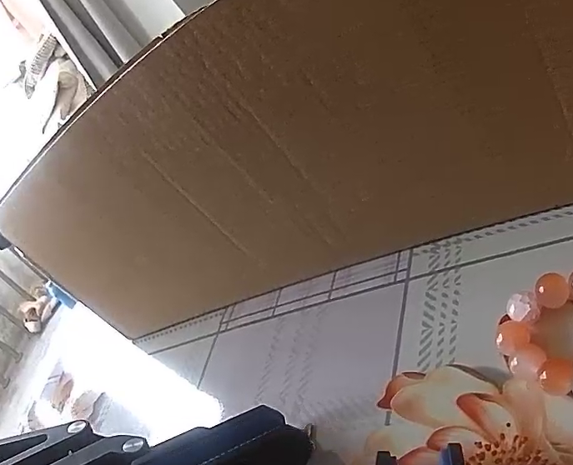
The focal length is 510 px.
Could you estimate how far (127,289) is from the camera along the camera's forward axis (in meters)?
0.250

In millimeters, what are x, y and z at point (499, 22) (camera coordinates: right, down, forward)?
(50, -57, 117)

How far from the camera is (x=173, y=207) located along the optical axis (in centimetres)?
19.9

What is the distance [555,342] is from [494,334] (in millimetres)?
21

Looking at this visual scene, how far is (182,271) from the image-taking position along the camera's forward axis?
22.8cm

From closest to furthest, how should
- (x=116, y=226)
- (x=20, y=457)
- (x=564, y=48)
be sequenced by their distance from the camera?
(x=564, y=48) < (x=20, y=457) < (x=116, y=226)

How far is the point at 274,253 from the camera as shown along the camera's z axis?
0.674 feet

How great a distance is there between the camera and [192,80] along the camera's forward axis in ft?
0.505

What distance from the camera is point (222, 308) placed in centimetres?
24.6

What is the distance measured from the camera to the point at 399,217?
176mm

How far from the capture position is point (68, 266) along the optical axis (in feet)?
0.814

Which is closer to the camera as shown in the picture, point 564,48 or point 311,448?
point 564,48

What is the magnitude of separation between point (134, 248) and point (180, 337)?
57 mm

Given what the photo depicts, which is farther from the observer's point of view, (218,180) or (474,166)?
(218,180)

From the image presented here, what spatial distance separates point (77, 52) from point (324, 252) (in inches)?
76.30

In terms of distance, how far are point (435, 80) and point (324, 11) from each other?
0.036 metres

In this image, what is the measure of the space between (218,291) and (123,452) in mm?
103

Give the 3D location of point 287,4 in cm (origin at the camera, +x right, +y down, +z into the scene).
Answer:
(-0.3, -6.2, 12.9)

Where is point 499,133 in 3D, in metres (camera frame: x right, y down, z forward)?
(0.061, -0.031, 0.141)

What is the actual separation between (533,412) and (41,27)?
2.556 m

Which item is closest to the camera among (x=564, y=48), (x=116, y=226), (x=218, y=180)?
(x=564, y=48)

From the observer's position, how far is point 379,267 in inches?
7.52

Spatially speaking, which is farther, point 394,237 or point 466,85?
point 394,237
